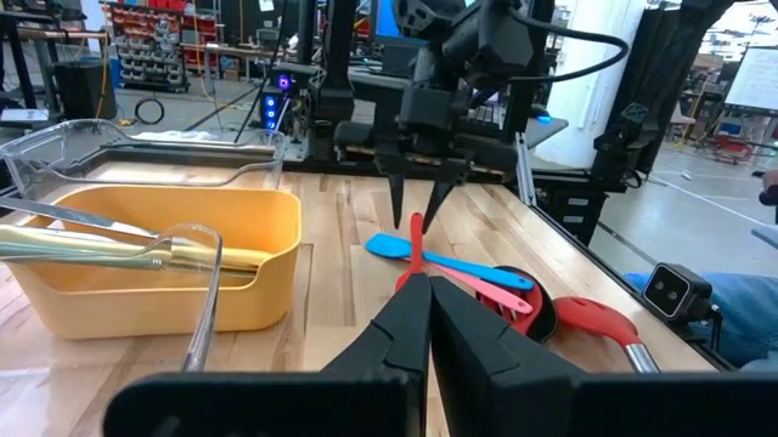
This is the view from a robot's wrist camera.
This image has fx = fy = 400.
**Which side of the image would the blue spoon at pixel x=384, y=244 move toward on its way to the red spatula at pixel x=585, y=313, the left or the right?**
right

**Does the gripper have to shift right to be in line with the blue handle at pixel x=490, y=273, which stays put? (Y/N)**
Y

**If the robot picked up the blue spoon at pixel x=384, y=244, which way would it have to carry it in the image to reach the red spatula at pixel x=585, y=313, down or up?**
down

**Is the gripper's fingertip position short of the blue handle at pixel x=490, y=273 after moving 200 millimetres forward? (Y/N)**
Y

